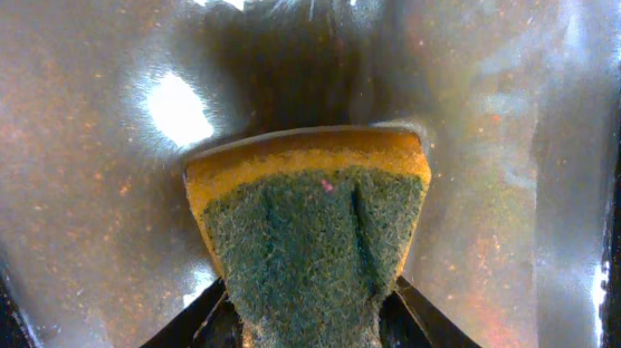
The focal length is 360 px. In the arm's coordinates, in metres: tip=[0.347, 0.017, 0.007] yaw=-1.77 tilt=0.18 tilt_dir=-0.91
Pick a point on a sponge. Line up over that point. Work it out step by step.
Sponge: at (307, 199)
Going straight down, the gripper lands at: (309, 290)
Gap right in the picture ≈ -0.003 m
Gap up in the picture ≈ 0.033 m
Picture right, in the arm's axes = (cos(yaw), sin(yaw)) = (cos(-1.77), sin(-1.77)) = (-0.198, -0.980)
Picture up, in the arm's axes = (-sin(yaw), cos(yaw)) = (0.980, -0.198)
Move = gap right × picture right + gap up × picture up = -0.003 × (-0.198, -0.980) + 0.033 × (0.980, -0.198) = (0.033, -0.004) m
Target = tip + move = (0.347, 0.017) + (0.033, -0.004) = (0.380, 0.013) m
Length of the move = √(0.033² + (-0.004)²) = 0.033 m
Already lined up (within 0.02 m)? 0.033 ≥ 0.02, so no
